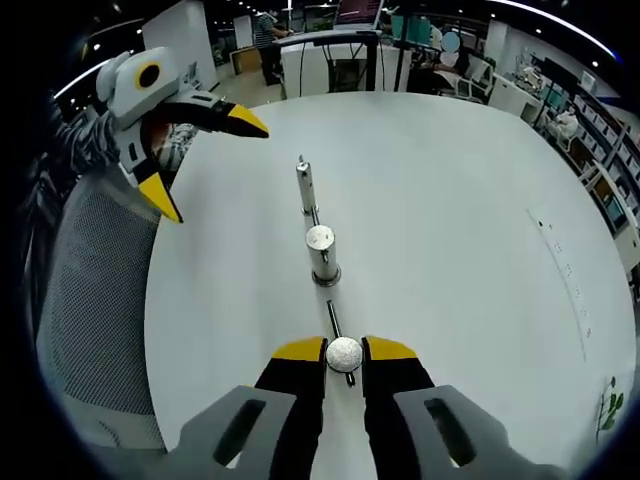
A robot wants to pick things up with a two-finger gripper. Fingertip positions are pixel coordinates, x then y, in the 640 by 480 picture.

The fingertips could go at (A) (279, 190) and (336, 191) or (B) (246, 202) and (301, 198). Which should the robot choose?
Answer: A

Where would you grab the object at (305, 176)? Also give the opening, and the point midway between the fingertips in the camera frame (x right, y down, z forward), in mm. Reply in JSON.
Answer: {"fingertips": [[299, 203], [314, 177]], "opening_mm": 38, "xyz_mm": [-25, -54, 203]}

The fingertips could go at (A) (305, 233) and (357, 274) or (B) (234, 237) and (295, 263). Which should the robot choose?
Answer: A

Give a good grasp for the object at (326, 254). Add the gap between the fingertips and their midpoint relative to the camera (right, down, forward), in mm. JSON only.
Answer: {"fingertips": [[287, 263], [359, 256]], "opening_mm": 56, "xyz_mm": [-7, 12, 163]}

